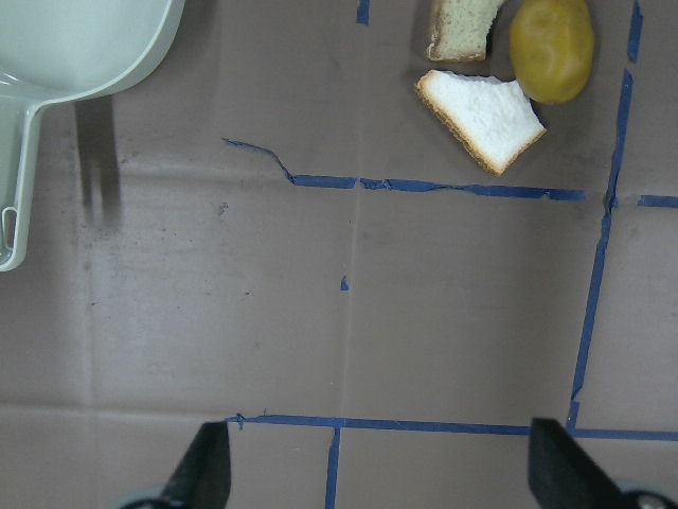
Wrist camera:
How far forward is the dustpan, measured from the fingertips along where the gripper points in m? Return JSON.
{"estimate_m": 0.29}
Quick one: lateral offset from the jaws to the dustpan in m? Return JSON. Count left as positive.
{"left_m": 0.25}
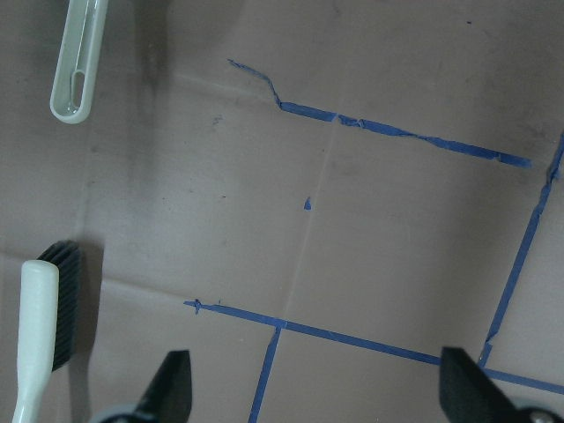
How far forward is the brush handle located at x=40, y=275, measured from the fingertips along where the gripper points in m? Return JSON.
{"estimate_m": 0.26}
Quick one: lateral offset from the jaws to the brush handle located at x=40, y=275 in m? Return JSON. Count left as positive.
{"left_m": 0.26}
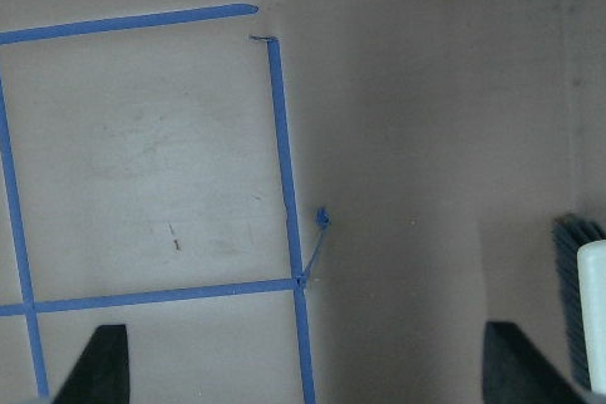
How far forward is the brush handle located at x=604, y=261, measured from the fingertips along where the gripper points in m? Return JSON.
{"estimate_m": 0.27}
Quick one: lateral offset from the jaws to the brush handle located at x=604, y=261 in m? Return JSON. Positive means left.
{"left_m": -0.24}
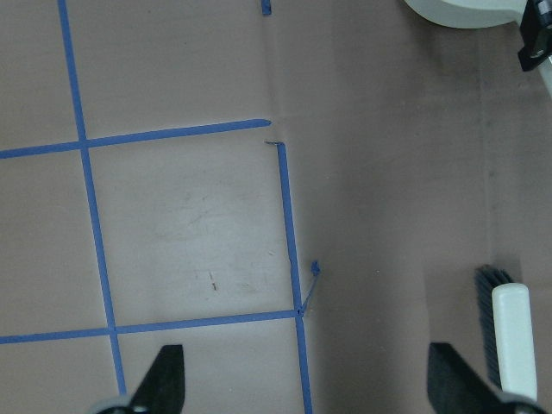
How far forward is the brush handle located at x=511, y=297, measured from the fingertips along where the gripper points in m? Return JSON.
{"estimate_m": 0.27}
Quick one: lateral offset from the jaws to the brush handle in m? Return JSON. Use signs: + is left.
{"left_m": -0.24}
